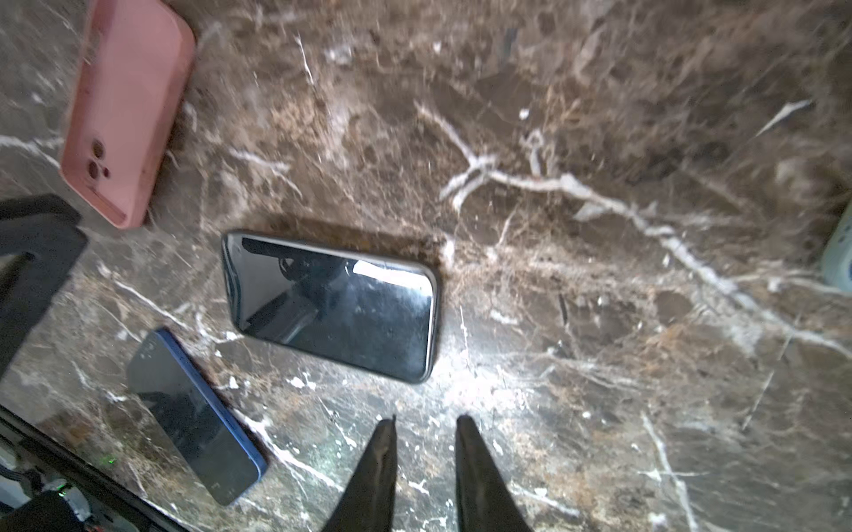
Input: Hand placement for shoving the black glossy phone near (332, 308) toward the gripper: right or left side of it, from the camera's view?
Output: Left
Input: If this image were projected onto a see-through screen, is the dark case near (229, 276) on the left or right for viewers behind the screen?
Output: Right
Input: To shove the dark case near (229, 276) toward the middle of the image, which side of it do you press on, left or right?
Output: Left
